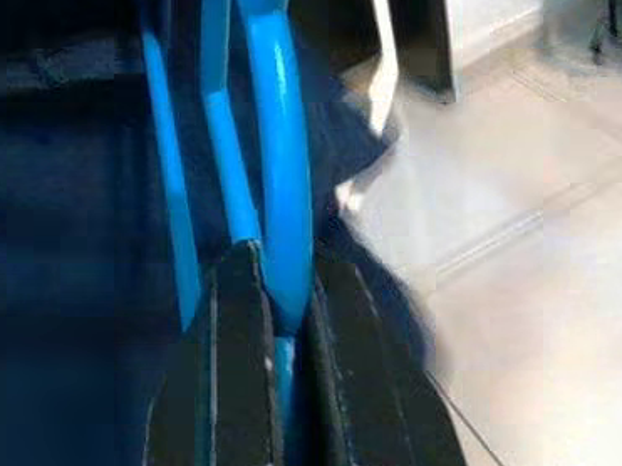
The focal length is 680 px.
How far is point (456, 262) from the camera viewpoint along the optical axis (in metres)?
1.07

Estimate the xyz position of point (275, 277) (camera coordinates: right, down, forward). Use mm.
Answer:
(-4, 5, 84)

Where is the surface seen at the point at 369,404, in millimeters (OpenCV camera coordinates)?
(6, 18, 74)

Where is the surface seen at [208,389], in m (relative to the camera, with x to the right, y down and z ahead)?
(-0.011, 0.016, 0.072)

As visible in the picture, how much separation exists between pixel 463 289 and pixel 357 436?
100.0 cm

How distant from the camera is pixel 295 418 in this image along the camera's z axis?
8.0cm

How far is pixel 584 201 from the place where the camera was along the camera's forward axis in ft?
3.61

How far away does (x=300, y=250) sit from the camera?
0.08m

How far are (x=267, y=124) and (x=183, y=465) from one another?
0.133 feet

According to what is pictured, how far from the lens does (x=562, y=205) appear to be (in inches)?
43.55

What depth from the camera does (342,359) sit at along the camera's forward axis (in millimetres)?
78

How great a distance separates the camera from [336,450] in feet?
0.23

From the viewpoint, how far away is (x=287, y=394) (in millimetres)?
81

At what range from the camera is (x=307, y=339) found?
84 millimetres

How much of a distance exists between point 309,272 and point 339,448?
0.86 inches

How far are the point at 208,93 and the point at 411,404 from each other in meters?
0.08
